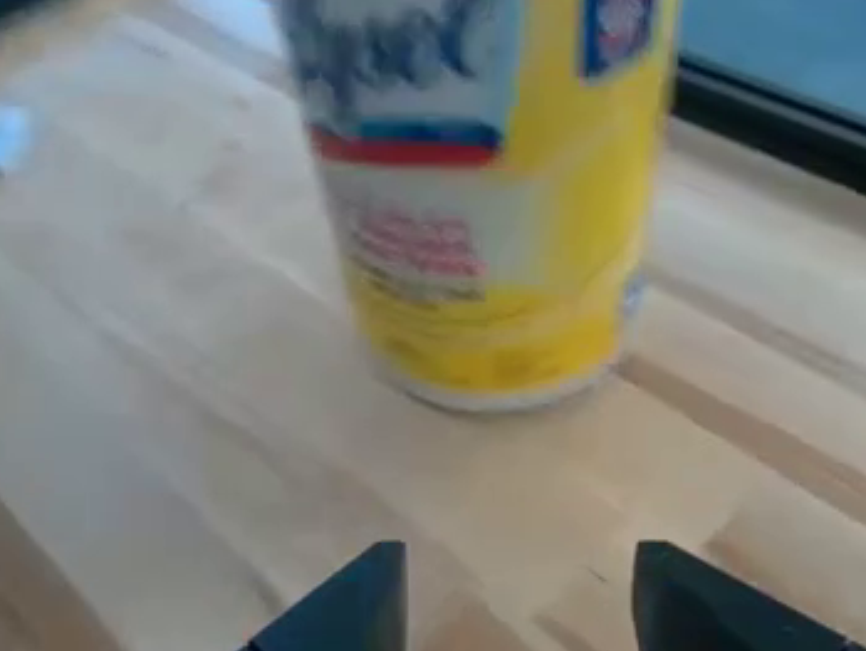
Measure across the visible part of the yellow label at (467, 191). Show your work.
Real size ≈ 9.0 cm
Endpoints: (327, 191), (649, 191)
Apparent size = 649 − 327 = 322 px
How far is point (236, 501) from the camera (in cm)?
26.9
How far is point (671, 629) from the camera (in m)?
0.091
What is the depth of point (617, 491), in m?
0.258
